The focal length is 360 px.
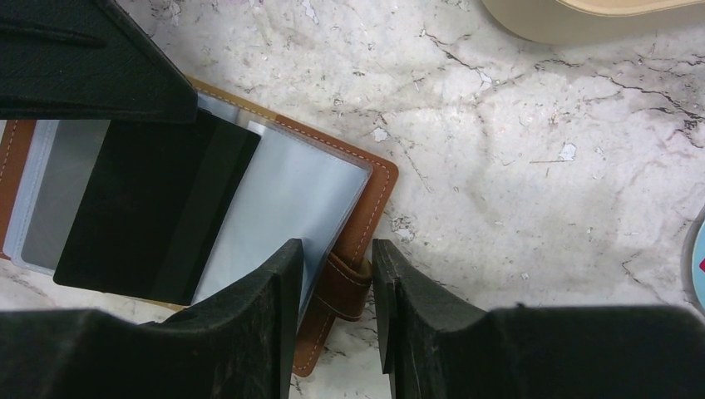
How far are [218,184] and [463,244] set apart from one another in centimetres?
11.0

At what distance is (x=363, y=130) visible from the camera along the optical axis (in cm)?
15.7

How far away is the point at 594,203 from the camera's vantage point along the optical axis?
159 mm

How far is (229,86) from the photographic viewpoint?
0.155 m

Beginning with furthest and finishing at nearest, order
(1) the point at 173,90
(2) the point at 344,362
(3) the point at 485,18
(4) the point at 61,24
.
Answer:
(2) the point at 344,362, (3) the point at 485,18, (1) the point at 173,90, (4) the point at 61,24

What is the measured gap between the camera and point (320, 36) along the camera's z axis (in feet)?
0.495

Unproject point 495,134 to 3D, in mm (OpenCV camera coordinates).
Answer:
(61, -29, 156)

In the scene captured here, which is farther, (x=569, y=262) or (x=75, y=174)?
(x=569, y=262)

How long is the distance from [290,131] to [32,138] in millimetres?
105

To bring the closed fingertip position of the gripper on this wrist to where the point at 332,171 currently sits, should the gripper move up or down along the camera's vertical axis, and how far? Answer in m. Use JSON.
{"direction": "up", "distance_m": 0.030}

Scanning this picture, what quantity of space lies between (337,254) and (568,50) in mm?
129

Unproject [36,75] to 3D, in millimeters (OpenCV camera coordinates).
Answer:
(-93, -37, 104)

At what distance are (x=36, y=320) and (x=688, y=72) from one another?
8.53 inches

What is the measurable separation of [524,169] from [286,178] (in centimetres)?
10.3

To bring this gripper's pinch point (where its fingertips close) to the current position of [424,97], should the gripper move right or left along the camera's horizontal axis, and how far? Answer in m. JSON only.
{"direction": "right", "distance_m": 0.036}

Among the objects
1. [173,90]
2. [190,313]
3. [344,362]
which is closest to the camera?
[190,313]

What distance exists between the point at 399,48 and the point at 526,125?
6.4 centimetres

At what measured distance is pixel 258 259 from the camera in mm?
155

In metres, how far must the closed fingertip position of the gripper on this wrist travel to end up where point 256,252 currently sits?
0.036

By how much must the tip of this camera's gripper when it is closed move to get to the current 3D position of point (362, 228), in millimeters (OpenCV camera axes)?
(10, -7, 1)

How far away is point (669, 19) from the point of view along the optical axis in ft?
0.435

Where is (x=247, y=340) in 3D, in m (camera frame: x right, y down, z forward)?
(-0.021, 0.027, 0.070)

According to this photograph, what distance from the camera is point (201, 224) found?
150mm

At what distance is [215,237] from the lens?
0.154 m

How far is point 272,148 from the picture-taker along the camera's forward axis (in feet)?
0.491

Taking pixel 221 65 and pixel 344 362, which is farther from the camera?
pixel 344 362
